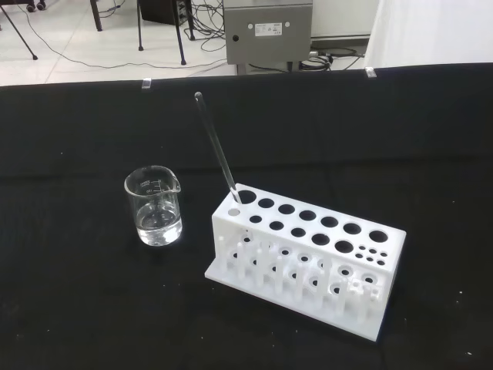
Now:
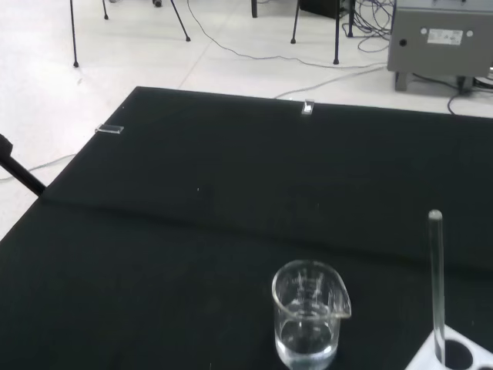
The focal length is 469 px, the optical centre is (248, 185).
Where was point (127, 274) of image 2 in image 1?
[12, 219]
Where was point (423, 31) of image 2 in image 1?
[249, 26]
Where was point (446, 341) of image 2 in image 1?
[239, 191]
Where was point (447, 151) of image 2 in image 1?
[253, 98]
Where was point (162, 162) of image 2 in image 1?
[26, 139]
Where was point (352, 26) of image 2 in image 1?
[193, 30]
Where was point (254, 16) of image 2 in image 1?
[99, 30]
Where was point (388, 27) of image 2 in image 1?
[223, 27]
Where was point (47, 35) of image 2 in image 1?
out of view
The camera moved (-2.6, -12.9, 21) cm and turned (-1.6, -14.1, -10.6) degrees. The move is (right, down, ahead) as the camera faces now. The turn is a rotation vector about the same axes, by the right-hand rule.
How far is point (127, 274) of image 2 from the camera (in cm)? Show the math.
Match in image 1: (12, 219)
Lens distortion: small
Corrected for the turn = (12, 219) rotated by (1.6, 14.1, 10.6) degrees = (142, 173)
Disparity in y = 173 − 274 = -101 px
Pixels from centre = 173 − 185 = -12 px
Depth = (focal length × move down − pixels from centre × move ahead) / disparity = (469 × (-12.9) − (-12) × 21) / (-101) = (-6050.1 − (-252)) / (-101) = -5798.1 / (-101) = 57.4 cm
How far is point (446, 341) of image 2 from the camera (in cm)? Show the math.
Match in image 1: (239, 191)
Lens distortion: small
Corrected for the turn = (239, 191) rotated by (1.6, 14.1, 10.6) degrees = (356, 187)
Disparity in y = 187 − 341 = -154 px
Pixels from centre = 187 − 185 = 2 px
Depth = (focal length × move down − pixels from centre × move ahead) / disparity = (469 × (-12.9) − 2 × 21) / (-154) = (-6050.1 − 42) / (-154) = -6092.1 / (-154) = 39.6 cm
